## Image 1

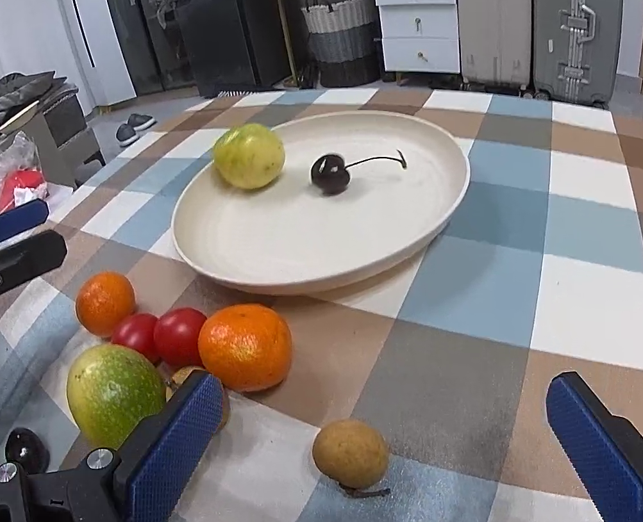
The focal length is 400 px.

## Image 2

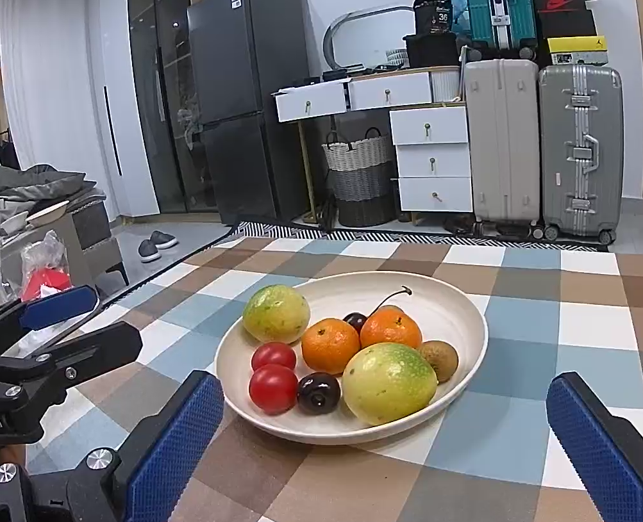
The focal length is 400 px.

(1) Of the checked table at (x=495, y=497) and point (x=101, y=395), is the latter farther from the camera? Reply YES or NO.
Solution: YES
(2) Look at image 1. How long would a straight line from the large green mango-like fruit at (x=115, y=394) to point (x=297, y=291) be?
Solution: Approximately 9.8 cm.
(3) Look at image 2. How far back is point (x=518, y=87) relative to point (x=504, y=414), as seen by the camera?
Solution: It's 110.6 cm deeper.
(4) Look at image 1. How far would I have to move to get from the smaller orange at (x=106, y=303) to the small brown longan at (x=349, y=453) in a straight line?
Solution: About 16.4 cm.
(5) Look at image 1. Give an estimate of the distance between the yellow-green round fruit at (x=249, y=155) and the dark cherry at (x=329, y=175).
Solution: About 5.8 cm, straight-line.
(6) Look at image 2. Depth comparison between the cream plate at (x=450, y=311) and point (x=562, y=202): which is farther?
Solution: Point (x=562, y=202) is further.
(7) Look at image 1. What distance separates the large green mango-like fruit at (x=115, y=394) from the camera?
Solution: Somewhere near 13.7 cm.
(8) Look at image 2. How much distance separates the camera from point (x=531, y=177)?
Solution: Approximately 143.6 cm.
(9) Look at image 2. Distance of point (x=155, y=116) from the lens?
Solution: Looks like 270.5 cm.
